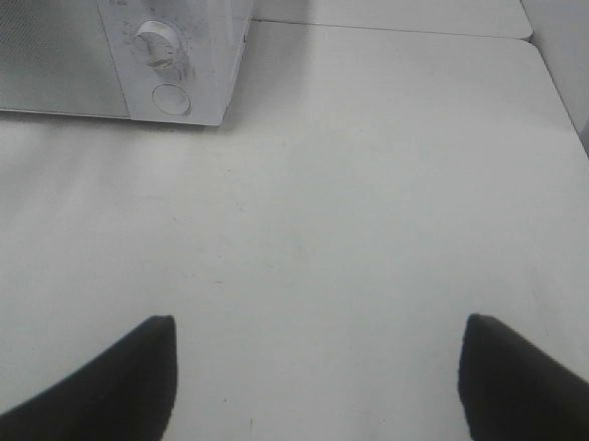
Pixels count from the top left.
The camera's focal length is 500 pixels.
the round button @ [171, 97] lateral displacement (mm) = left by 137
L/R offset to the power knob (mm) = left by 131
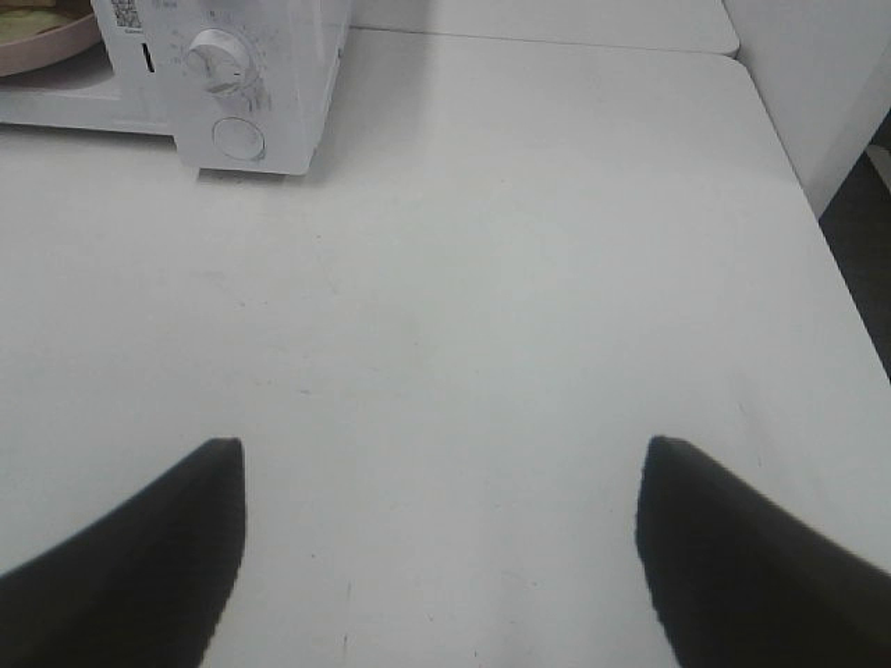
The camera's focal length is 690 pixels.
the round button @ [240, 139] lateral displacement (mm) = left by 136
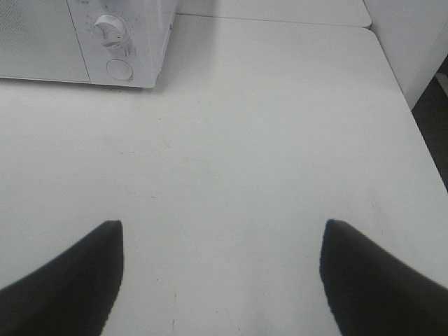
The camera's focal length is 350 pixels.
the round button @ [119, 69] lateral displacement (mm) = left by 138
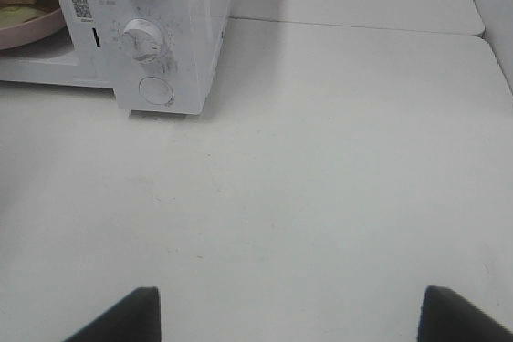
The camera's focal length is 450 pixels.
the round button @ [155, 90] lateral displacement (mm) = left by 138
